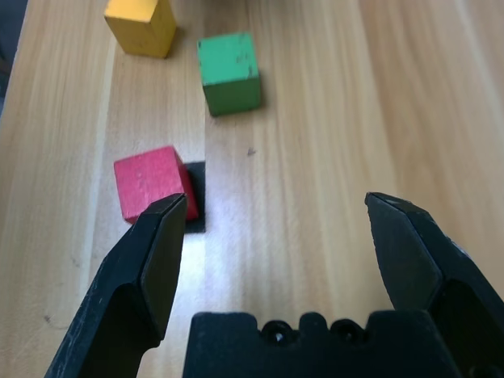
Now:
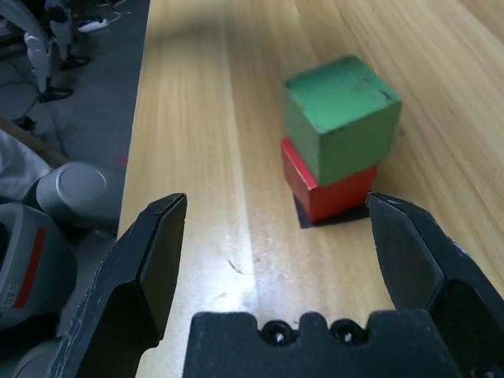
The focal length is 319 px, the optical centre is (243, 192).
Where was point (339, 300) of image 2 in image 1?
hidden
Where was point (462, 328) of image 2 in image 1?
on the gripper
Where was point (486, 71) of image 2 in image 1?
[346, 99]
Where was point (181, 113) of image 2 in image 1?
[58, 89]
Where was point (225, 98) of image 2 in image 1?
[105, 80]
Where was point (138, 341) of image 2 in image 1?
on the gripper
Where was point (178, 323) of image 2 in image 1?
[18, 303]
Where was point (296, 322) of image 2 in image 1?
hidden
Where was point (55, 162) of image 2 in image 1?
out of view
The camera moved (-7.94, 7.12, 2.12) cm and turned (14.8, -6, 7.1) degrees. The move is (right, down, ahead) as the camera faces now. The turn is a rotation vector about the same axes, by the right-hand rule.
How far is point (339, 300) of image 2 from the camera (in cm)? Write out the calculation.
Match in image 1: hidden, so can't triangulate
Depth ≈ 16.5 cm
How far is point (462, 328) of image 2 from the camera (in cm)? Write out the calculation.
Match in image 1: it moves with the camera, so can't triangulate
Depth ≈ 7.5 cm
